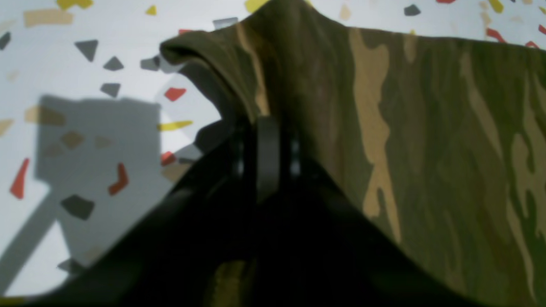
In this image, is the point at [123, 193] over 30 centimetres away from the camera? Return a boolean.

False

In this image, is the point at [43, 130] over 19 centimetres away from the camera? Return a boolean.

False

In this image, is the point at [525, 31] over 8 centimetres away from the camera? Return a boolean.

True

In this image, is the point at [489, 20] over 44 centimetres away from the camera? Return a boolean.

False

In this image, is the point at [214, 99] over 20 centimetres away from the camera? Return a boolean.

False

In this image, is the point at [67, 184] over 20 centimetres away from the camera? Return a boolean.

False

